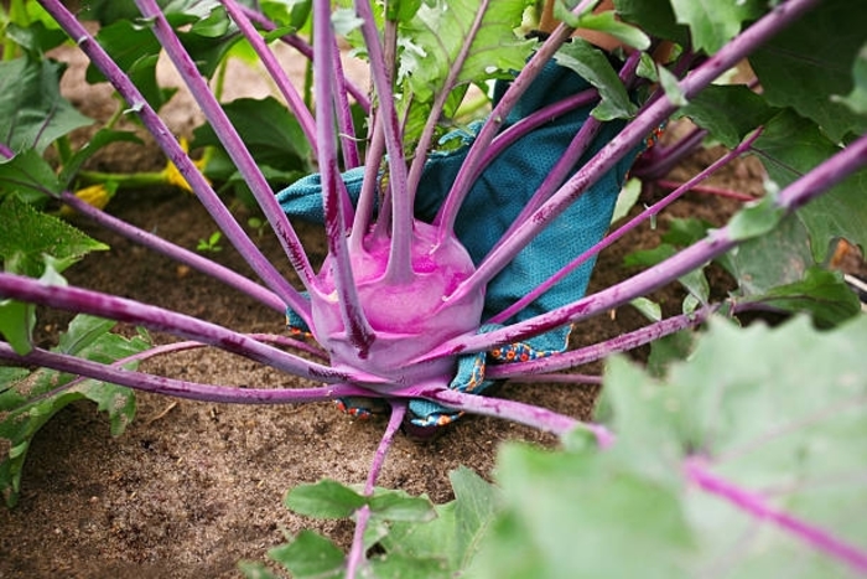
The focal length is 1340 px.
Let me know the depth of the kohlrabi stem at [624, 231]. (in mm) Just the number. 670
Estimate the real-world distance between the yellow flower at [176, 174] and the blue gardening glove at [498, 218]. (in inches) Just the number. 9.7
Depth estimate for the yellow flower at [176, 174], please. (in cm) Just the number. 85.0
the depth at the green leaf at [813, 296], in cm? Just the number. 66.7
